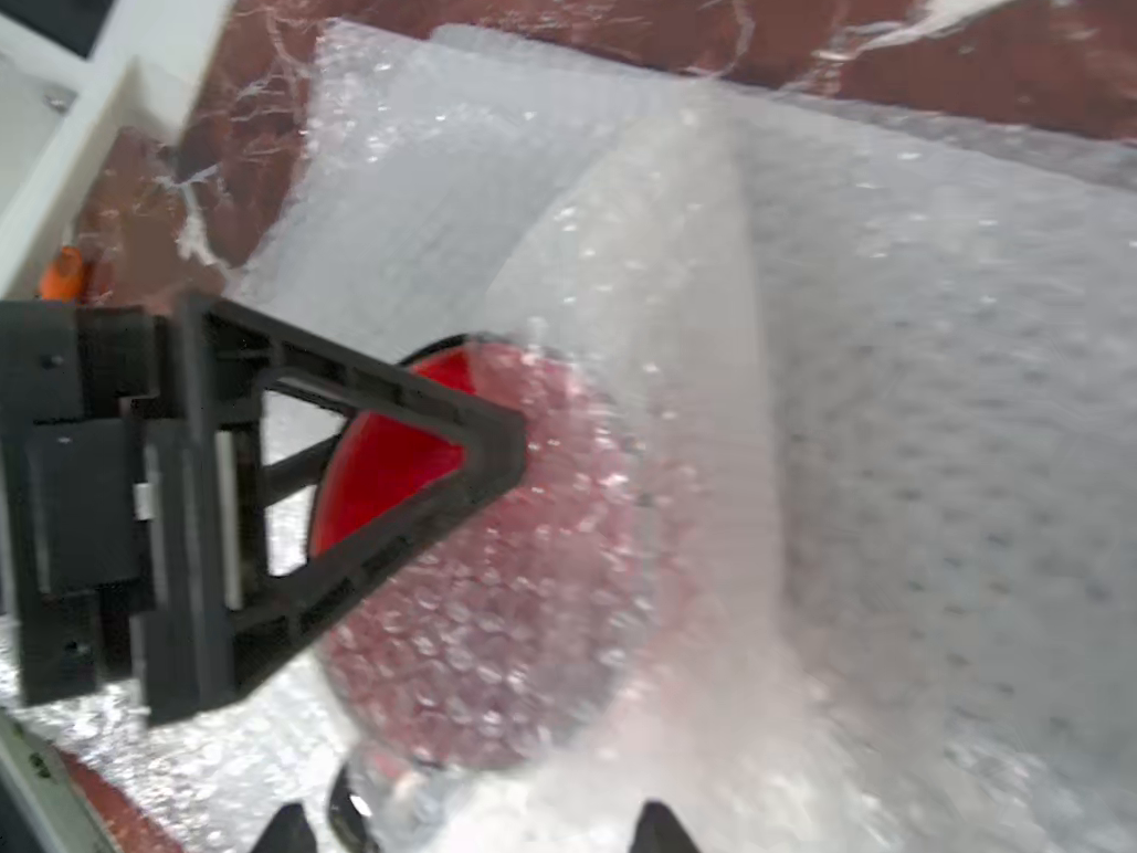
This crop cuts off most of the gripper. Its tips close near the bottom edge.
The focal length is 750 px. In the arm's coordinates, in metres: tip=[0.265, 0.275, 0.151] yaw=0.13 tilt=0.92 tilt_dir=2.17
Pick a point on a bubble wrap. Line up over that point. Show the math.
Bubble wrap: pixel (1076, 698)
Going straight down, the gripper lands at: (718, 759)
Error right in the image ≈ 0.082 m
Error up in the image ≈ 0.017 m
Image right, in the arm's axes = (cos(yaw), sin(yaw)) = (cos(0.13), sin(0.13)) = (0.992, 0.130)
Image up, in the arm's axes = (-sin(yaw), cos(yaw)) = (-0.130, 0.992)
Move = error right × image right + error up × image up = 0.082 × (0.992, 0.130) + 0.017 × (-0.130, 0.992) = (0.079, 0.028) m
Goal = tip + move = (0.265, 0.275) + (0.079, 0.028) = (0.344, 0.303) m
Length of the move = √(0.079² + 0.028²) = 0.084 m
Lined up before moving (within 0.02 m)? 0.084 ≥ 0.02, so no
